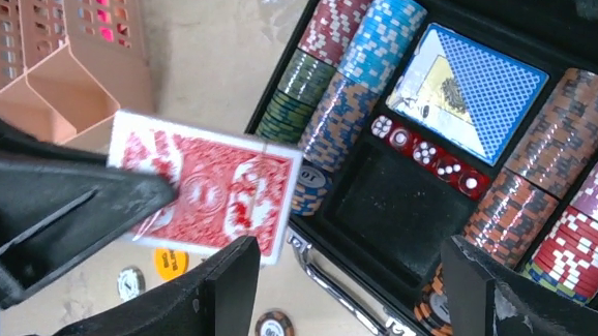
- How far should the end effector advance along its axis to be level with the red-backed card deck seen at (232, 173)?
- The red-backed card deck seen at (232, 173) is 7 cm ahead.
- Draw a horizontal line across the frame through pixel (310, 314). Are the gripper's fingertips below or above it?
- The gripper's fingertips appear above pixel (310, 314) in the frame.
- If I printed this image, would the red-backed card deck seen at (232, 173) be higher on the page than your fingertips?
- Yes.
